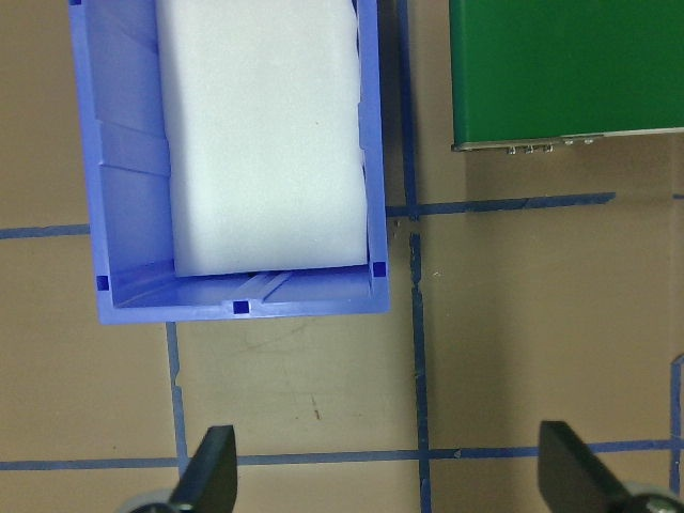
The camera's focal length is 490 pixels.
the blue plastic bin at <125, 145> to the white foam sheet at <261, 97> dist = 121 mm
